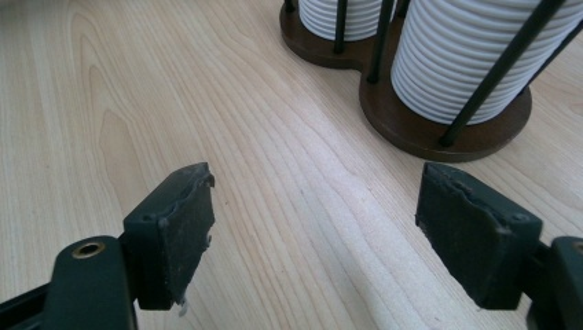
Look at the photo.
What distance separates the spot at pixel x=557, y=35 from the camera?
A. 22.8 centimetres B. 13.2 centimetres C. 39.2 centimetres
B.
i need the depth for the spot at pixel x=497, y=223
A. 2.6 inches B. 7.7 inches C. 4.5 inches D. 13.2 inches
A.
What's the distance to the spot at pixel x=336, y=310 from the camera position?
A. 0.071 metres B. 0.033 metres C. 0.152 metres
C.
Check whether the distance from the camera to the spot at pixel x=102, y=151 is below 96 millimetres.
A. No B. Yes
A.
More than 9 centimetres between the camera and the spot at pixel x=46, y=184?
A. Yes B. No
A.
